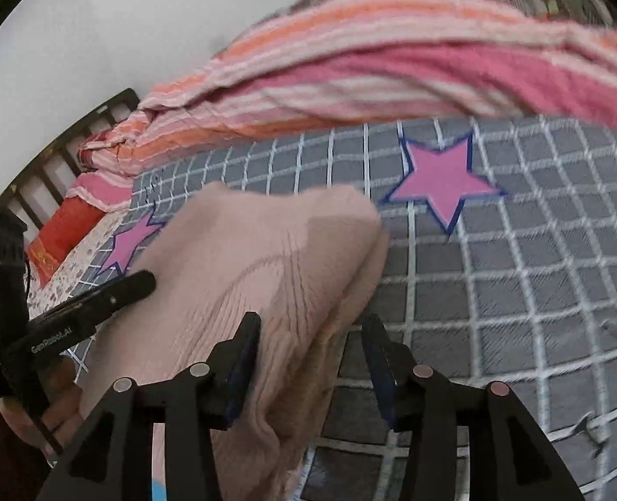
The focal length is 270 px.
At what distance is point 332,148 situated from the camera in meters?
0.302

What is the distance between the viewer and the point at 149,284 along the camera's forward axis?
0.539ft

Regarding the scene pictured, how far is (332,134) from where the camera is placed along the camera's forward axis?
31.2 centimetres

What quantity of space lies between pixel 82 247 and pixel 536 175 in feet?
2.921

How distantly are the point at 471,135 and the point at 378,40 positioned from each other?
0.499ft

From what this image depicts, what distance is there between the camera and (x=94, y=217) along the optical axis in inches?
24.51

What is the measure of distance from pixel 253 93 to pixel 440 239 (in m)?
0.329

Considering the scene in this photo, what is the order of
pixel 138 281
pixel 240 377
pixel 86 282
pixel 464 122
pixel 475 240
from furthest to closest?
pixel 86 282 > pixel 464 122 > pixel 475 240 > pixel 138 281 > pixel 240 377

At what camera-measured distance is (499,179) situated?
7.98 inches

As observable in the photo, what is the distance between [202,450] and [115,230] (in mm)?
603

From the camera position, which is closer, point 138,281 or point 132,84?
point 138,281

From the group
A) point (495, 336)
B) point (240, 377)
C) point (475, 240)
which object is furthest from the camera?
point (475, 240)

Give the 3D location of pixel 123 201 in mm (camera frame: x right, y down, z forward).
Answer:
(-483, -127, 572)

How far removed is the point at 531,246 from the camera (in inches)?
6.04

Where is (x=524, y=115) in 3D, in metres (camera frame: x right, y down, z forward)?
(0.239, -0.151, 0.196)

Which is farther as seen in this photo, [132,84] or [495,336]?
[132,84]

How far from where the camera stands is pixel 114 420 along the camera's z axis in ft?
0.157

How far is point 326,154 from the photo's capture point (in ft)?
0.990

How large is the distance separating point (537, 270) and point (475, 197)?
0.092 meters

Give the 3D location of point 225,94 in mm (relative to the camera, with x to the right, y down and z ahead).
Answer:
(-138, -257, 373)

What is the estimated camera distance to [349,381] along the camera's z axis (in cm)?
14.3
